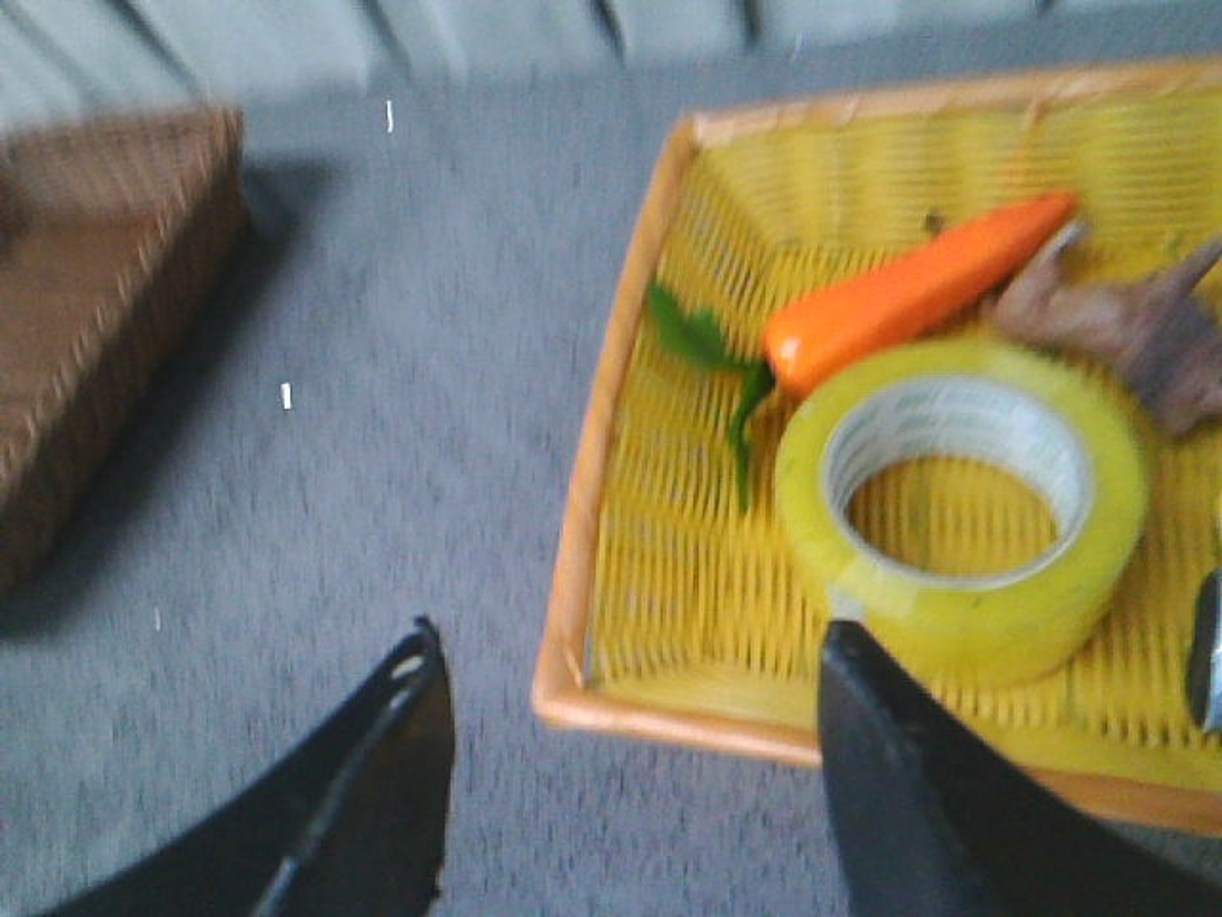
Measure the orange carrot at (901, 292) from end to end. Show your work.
Actual size ≈ 13.6 cm
Endpoints: (770, 364), (1076, 198)
Size in pixels = √((1076 − 770)² + (364 − 198)²) = 348 px
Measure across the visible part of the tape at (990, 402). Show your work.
Actual size ≈ 11.0 cm
Endpoints: (787, 426), (1117, 578)
Size in pixels = √((1117 − 787)² + (578 − 426)²) = 363 px
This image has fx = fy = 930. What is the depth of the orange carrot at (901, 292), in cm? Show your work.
Depth = focal length × actual size ÷ size in pixels = 930 × 13.6 ÷ 348 = 36.3 cm
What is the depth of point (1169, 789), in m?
0.243
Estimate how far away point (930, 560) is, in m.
0.342
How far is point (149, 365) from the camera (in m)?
0.512
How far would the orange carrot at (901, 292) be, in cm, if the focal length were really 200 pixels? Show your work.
Depth = focal length × actual size ÷ size in pixels = 200 × 13.6 ÷ 348 = 7.8 cm
